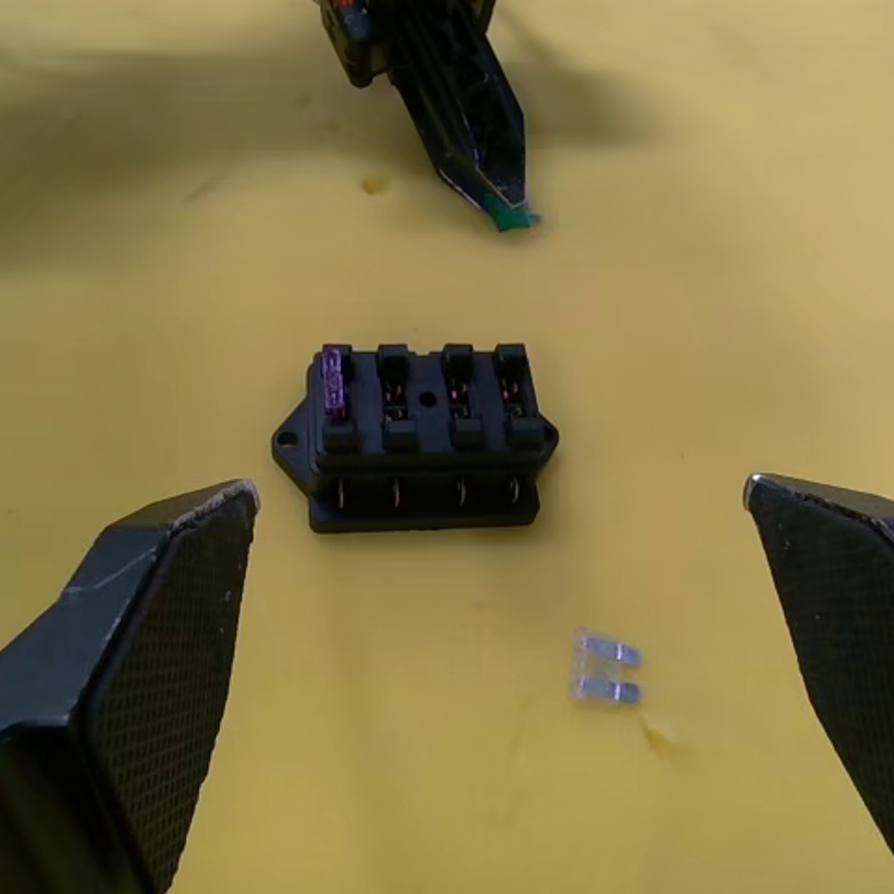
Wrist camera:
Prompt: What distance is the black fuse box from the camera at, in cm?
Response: 18.7 centimeters

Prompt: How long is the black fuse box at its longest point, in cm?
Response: 7.9 centimeters

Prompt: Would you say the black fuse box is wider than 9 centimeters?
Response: no

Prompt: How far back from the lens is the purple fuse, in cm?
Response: 19.4 centimeters

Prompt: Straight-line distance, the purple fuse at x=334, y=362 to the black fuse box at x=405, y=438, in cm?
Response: 2.9 centimeters

